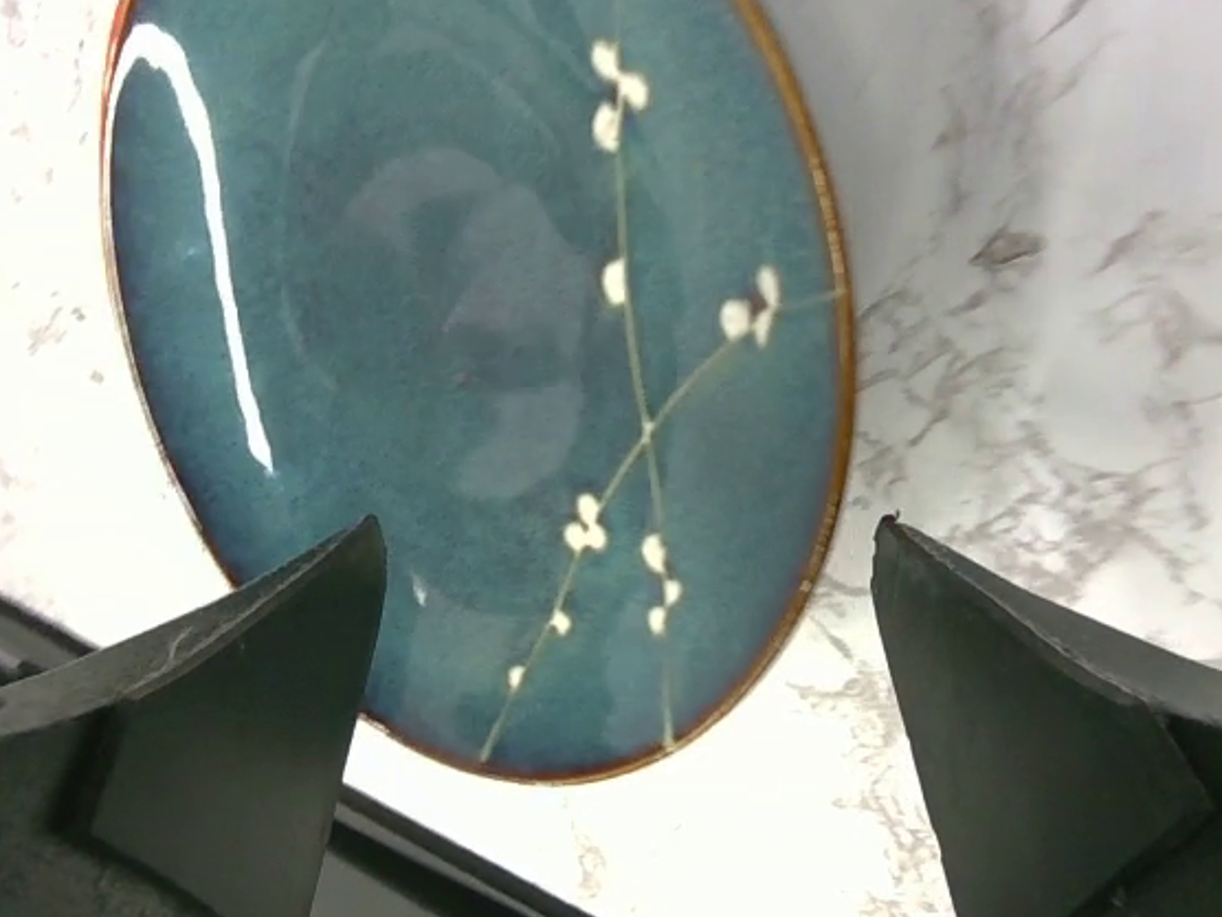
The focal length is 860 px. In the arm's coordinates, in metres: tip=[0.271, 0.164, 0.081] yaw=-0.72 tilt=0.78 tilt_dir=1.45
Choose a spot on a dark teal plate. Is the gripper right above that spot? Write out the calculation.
Dark teal plate: pixel (489, 280)
Spot straight below the gripper: (740, 467)
Offset right in the image ≈ -0.064 m
Offset up in the image ≈ 0.040 m
Image right, in the arm's axes = (cos(yaw), sin(yaw)) = (cos(-0.72), sin(-0.72)) = (0.752, -0.659)
Image up, in the arm's axes = (-sin(yaw), cos(yaw)) = (0.659, 0.752)
Move = offset right × image right + offset up × image up = -0.064 × (0.752, -0.659) + 0.040 × (0.659, 0.752) = (-0.022, 0.072) m
New position = tip + move = (0.271, 0.164) + (-0.022, 0.072) = (0.249, 0.236) m
Distance to move = √((-0.022)² + 0.072²) = 0.075 m
Lined up (within 0.02 m)? 0.075 ≥ 0.02, so no
